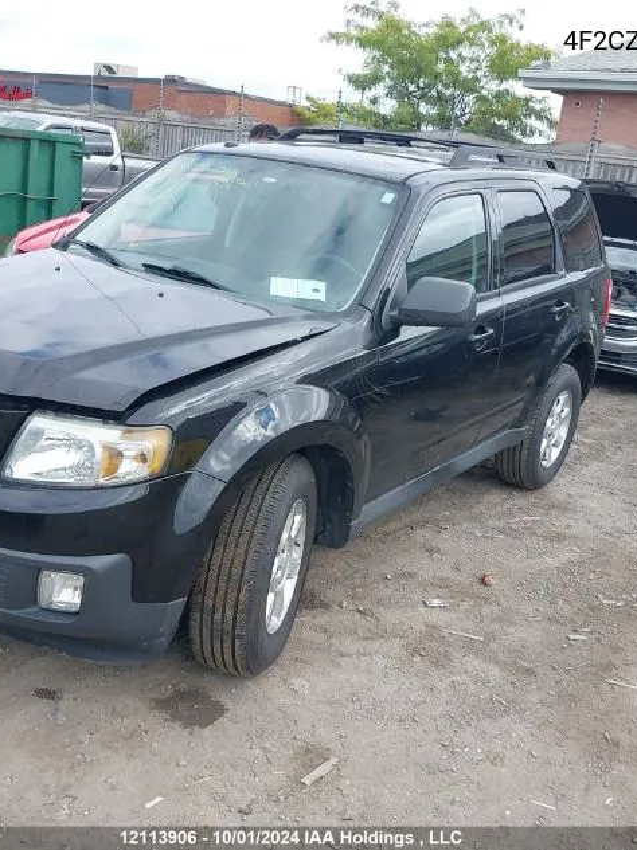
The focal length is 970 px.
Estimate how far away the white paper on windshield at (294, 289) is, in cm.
388.3
